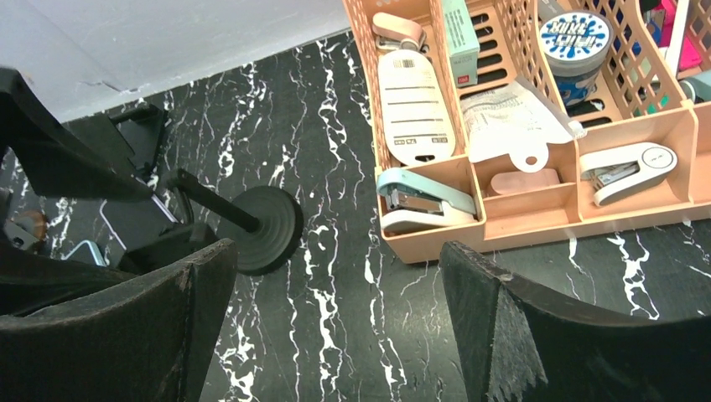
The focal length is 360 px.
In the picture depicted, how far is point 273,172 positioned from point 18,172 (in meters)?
0.535

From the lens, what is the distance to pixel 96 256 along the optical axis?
499 mm

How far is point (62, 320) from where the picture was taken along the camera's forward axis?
0.065 m

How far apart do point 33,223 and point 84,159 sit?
459mm

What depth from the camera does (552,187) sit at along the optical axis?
302 mm

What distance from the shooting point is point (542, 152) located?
0.260 meters

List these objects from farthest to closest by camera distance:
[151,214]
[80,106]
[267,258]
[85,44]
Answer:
1. [80,106]
2. [85,44]
3. [151,214]
4. [267,258]

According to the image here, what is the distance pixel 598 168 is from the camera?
1.014ft

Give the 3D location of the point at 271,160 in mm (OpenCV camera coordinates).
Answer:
(-114, -59, 487)

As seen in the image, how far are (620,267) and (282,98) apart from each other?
17.76 inches

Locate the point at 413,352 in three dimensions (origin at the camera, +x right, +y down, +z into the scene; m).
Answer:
(0.055, 0.140, 0.345)

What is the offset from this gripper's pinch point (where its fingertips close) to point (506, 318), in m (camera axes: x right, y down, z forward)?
(0.045, 0.011, -0.059)

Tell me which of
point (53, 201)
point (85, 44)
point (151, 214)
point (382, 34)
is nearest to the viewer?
point (382, 34)

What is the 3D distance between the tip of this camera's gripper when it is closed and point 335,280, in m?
0.254

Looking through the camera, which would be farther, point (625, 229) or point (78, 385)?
point (625, 229)

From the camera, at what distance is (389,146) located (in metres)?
0.395

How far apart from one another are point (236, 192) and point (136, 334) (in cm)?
42.1

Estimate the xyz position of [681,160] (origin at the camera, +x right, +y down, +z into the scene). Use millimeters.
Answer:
(260, -35, 287)

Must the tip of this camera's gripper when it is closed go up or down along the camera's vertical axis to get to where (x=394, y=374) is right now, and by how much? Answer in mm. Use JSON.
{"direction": "down", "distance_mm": 143}

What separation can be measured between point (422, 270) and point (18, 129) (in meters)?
0.332

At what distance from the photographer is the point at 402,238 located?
30.2cm

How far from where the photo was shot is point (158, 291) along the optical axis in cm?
9.0

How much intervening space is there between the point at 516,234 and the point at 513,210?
3.2 cm

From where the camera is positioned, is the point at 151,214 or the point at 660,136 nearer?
the point at 660,136

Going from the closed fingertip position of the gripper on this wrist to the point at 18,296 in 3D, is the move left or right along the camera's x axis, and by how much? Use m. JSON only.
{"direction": "left", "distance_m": 0.181}

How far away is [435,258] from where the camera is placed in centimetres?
36.6

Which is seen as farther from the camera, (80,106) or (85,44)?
(80,106)
